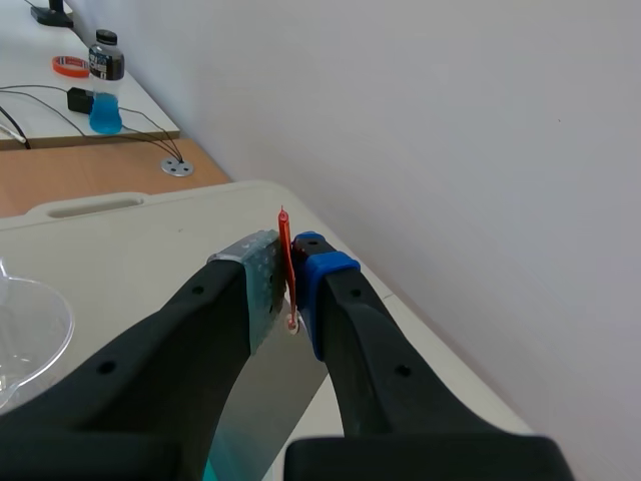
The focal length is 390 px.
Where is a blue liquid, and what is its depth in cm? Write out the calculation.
Position in the image: (105, 120)
Edges: (105, 93), (105, 133)
Size in pixels = 133 - 93 = 40 px
Real size: about 9.2 cm
Distance from the camera = focal length * real size / size in pixels = 390 * 9.2 / 40 = 89.7 cm
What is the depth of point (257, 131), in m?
0.84
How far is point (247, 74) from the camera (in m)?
0.82
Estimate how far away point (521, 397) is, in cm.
57.1
